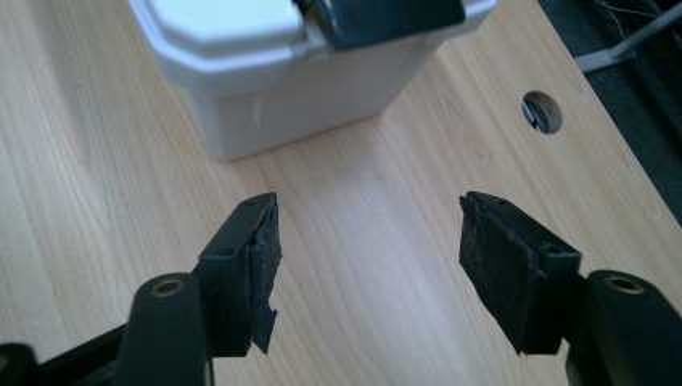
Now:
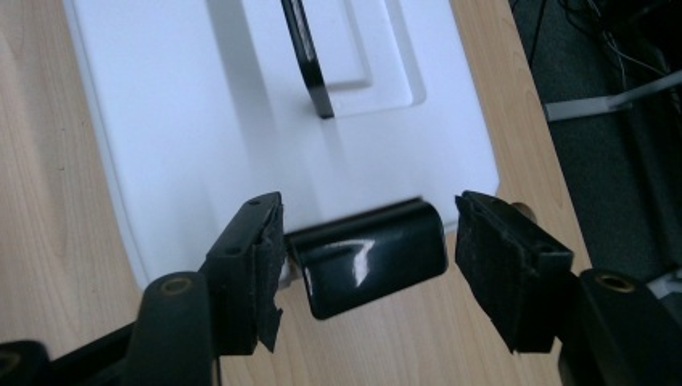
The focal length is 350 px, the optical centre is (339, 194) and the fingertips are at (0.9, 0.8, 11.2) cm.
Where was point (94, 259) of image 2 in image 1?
[117, 166]
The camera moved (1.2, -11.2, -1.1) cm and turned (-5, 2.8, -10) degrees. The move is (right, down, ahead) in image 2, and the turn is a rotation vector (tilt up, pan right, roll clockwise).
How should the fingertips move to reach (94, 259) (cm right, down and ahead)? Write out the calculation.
Same point in image 1: (117, 166)
Lens distortion: small
Corrected for the turn = (117, 166) rotated by (5, -2.8, 10) degrees = (100, 92)
Disparity in y = 92 - 259 = -167 px
Pixels from centre = 92 - 194 = -102 px
Depth = (focal length * move down - pixels from centre * move ahead) / disparity = (350 * (-11.2) - (-102) * (-1.1)) / (-167) = (-3920 - 112.2) / (-167) = -4032.2 / (-167) = 24.1 cm
Right of the camera: about -17.1 cm
Down from the camera: about 4.6 cm
From the fingertips = (right, down, depth) - fingertips = (-17.1, 4.6, 24.1) - (0.9, 0.8, 11.2) = (-18.0, 3.8, 12.9) cm
Between the fingers? no
